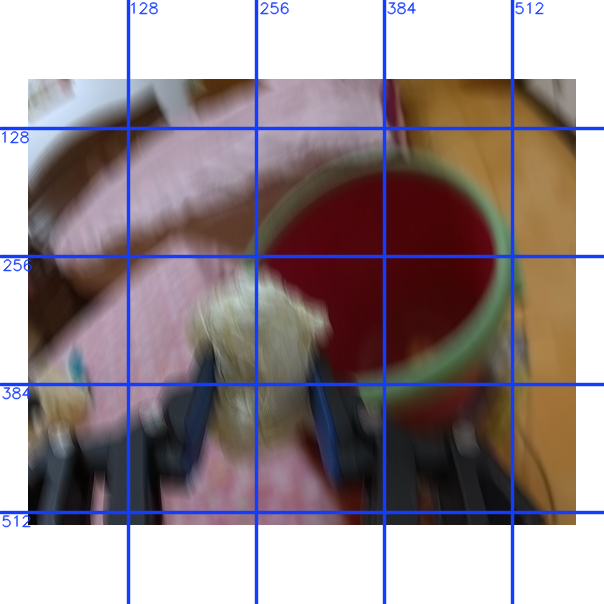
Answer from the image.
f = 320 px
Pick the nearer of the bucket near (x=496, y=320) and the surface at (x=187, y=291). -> The bucket near (x=496, y=320).
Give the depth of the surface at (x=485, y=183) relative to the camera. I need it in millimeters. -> 1062 mm.
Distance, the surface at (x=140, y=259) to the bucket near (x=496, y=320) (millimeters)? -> 1285 mm.
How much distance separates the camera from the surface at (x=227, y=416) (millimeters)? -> 100 mm.
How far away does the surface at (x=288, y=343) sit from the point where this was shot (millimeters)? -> 103 mm.
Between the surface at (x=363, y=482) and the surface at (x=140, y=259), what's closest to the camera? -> The surface at (x=363, y=482).
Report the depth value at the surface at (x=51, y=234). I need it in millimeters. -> 1629 mm.
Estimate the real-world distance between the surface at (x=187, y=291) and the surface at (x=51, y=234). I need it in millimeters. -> 2073 mm.
